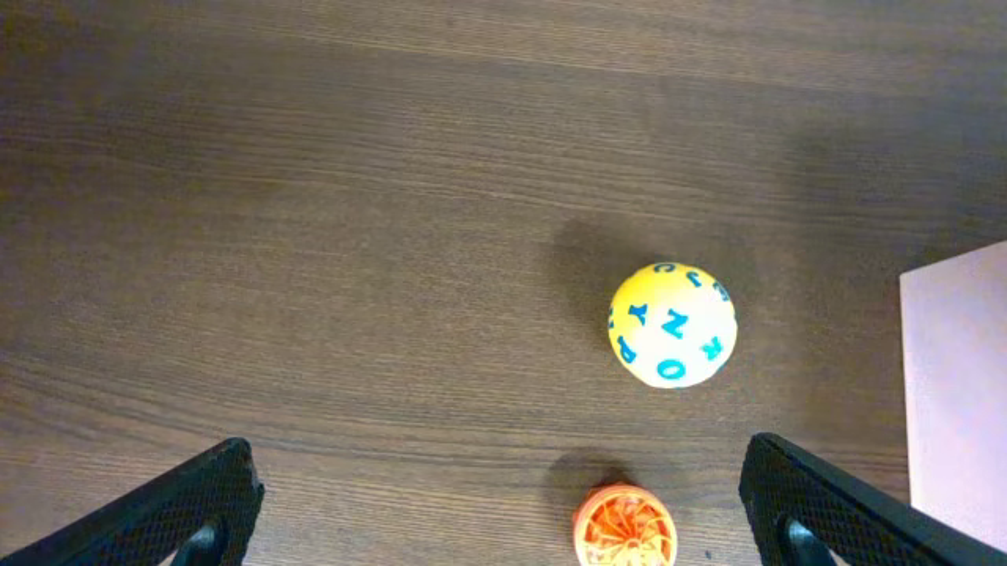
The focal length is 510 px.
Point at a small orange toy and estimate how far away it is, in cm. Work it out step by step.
Location: (623, 525)
Edge pixels: (575, 525), (674, 525)
Size in the image = 674 - 575 = 99 px
Real size: about 5.0 cm
Distance = focal length * real size / size in the image = 510 * 5.0 / 99 = 25.8 cm
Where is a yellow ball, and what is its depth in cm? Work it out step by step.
Location: (672, 324)
Edge pixels: (609, 325), (735, 325)
Size in the image = 735 - 609 = 126 px
Real size: about 6.1 cm
Distance = focal length * real size / size in the image = 510 * 6.1 / 126 = 24.7 cm
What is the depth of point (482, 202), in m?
0.33
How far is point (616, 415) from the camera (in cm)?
29.7
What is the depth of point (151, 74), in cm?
34.8
